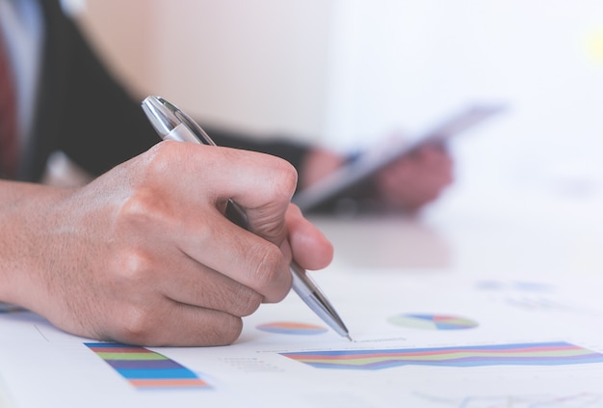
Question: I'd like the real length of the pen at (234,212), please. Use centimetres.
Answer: 13.0 cm

